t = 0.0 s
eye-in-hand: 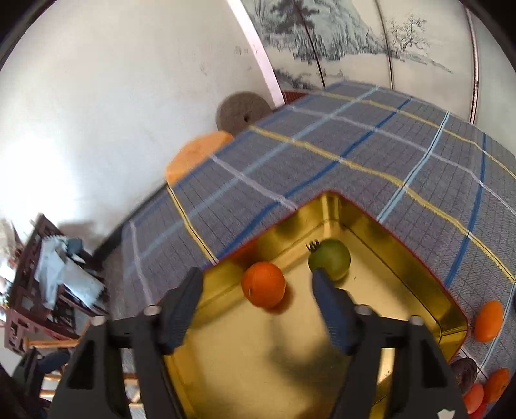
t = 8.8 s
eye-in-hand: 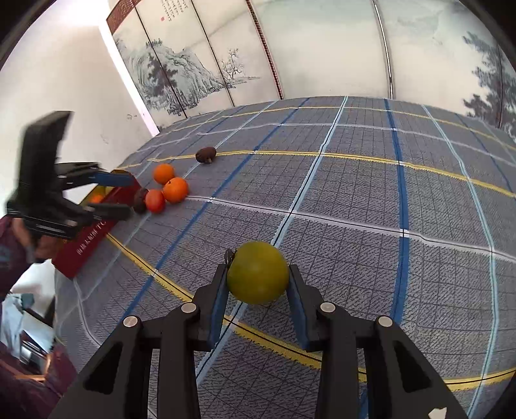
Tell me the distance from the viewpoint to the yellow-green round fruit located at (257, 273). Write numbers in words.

Ten centimetres

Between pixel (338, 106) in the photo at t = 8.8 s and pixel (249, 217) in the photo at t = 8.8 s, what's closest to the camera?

Pixel (249, 217) in the photo at t = 8.8 s

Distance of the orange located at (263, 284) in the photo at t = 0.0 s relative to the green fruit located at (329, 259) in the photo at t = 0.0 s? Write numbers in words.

Six centimetres

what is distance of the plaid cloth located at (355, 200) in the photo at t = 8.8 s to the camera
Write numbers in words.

Seventeen centimetres

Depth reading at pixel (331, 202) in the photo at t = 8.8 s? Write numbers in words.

Eighteen centimetres

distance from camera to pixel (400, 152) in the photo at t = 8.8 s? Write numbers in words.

Twenty centimetres

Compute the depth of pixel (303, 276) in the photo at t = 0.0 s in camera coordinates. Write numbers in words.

Eighteen centimetres

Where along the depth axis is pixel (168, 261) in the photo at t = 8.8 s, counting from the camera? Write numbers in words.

Nineteen centimetres

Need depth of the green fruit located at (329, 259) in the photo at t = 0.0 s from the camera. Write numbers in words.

Fifteen centimetres

